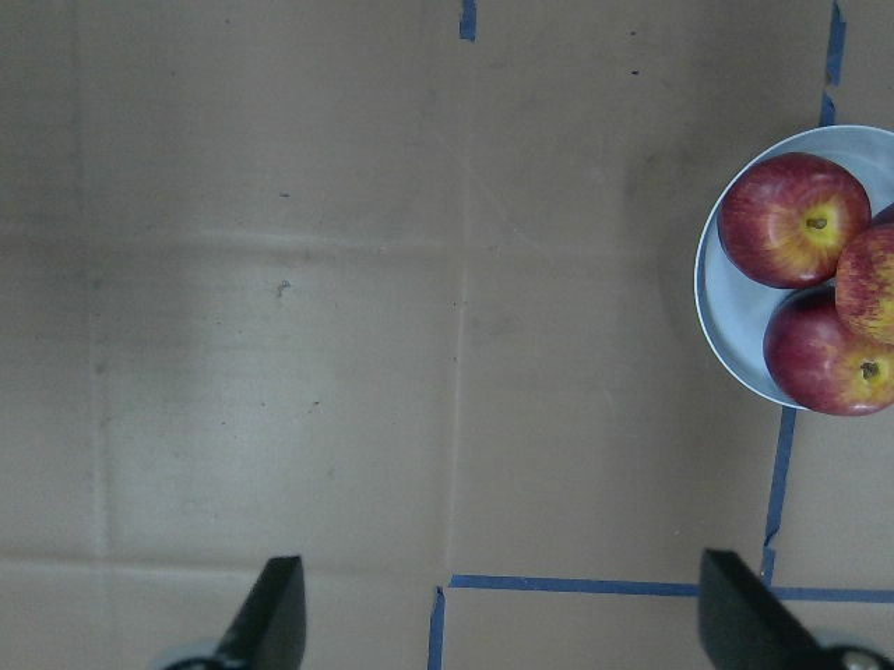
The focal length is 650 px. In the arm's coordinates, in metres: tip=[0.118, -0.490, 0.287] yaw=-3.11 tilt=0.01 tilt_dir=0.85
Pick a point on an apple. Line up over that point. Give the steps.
Apple: pixel (792, 210)
Where the gripper would land: (472, 378)
Offset right in the picture ≈ 0.177 m
Offset up in the picture ≈ 0.105 m
Picture right, in the arm's axes = (cos(yaw), sin(yaw)) = (cos(-3.11), sin(-3.11)) = (-1.000, -0.032)
Picture up, in the arm's axes = (-sin(yaw), cos(yaw)) = (0.032, -1.000)
Move = offset right × picture right + offset up × picture up = 0.177 × (-1.000, -0.032) + 0.105 × (0.032, -1.000) = (-0.174, -0.111) m
Goal = tip + move = (0.118, -0.490) + (-0.174, -0.111) = (-0.056, -0.601) m
Length of the move = √((-0.174)² + (-0.111)²) = 0.206 m
Lined up before moving (within 0.02 m)? 0.206 ≥ 0.02, so no
